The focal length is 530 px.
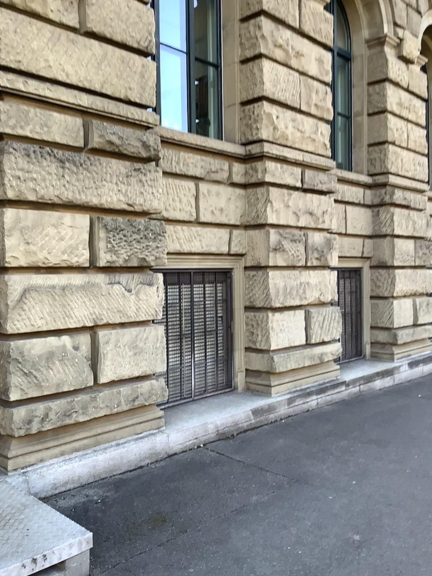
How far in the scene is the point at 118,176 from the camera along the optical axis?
474 cm

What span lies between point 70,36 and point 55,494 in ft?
12.1

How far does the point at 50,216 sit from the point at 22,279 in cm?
54

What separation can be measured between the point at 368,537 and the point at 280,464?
1269 millimetres

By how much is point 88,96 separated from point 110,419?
2.80m

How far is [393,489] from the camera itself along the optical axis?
4.08 metres

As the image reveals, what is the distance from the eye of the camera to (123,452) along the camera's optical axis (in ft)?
15.2

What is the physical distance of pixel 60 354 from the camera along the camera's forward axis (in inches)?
171

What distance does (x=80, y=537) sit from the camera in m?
3.00

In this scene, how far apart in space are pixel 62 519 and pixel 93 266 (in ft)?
6.74

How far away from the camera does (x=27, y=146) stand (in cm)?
415

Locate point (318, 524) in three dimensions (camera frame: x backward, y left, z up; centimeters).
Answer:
(-356, -68, -157)

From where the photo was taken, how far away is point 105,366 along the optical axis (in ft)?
15.3

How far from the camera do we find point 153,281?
5.00m

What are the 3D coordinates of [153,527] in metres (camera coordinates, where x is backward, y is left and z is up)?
(-3.54, 0.41, -1.57)

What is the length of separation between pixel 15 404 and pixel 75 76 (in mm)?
2724

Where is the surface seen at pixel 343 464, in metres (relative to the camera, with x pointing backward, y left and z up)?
(-4.58, -1.09, -1.51)

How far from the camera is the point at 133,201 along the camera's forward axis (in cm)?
486
